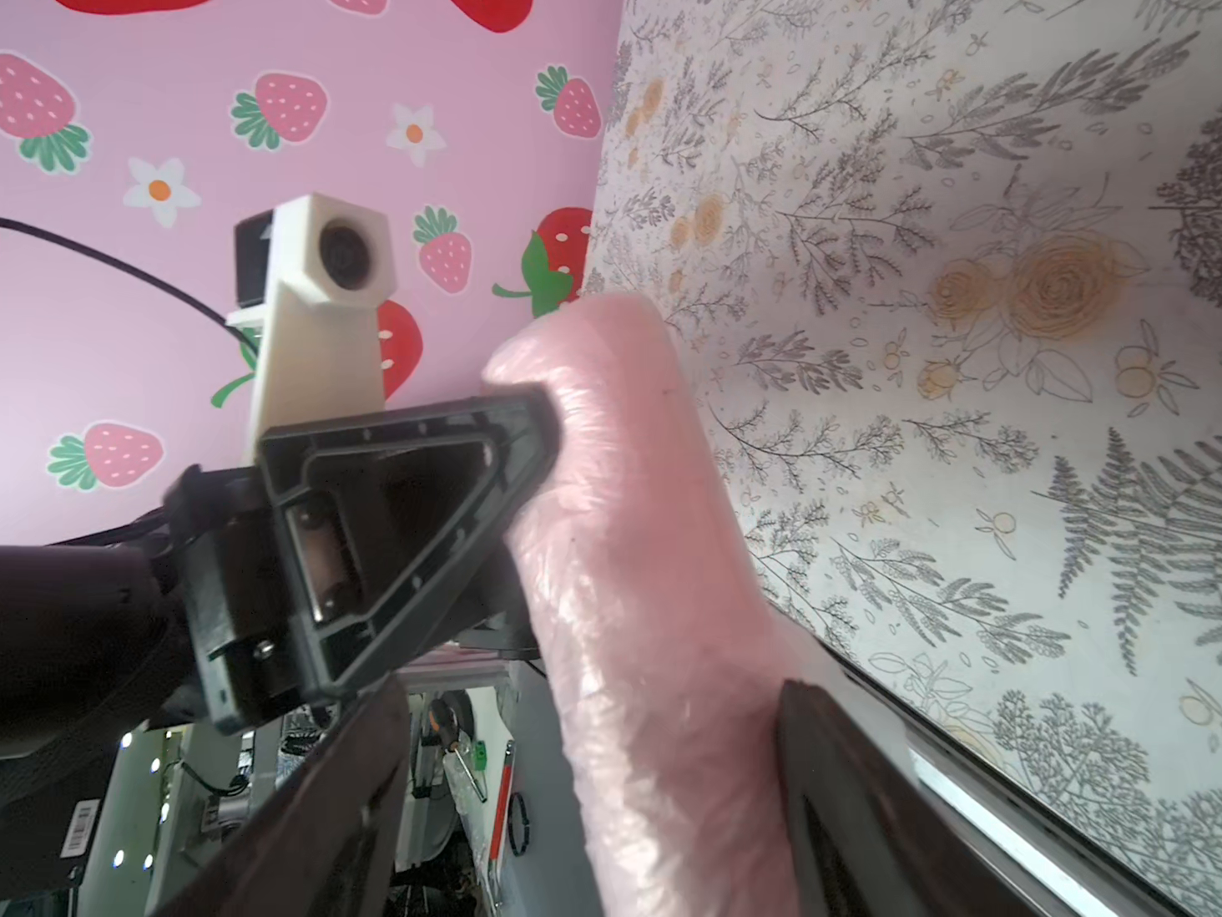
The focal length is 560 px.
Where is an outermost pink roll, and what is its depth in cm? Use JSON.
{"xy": [666, 654], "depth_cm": 10.2}
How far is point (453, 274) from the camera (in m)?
0.68
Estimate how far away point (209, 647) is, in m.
0.13
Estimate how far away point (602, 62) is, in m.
0.71
